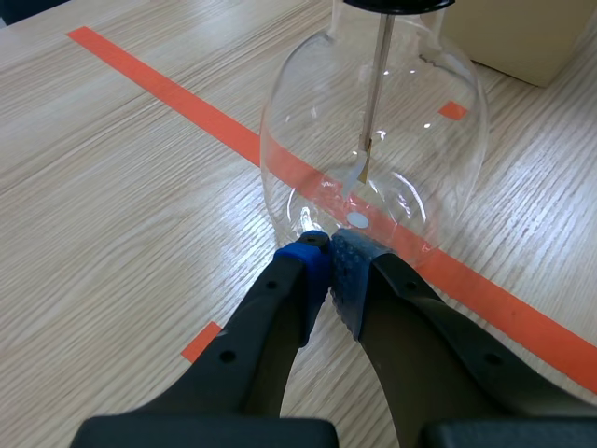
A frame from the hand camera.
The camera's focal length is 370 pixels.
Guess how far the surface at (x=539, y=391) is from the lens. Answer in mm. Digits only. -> 69
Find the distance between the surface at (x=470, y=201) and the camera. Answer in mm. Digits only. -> 201
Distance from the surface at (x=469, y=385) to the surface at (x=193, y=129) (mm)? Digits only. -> 227
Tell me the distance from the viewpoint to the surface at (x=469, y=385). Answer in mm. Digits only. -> 75
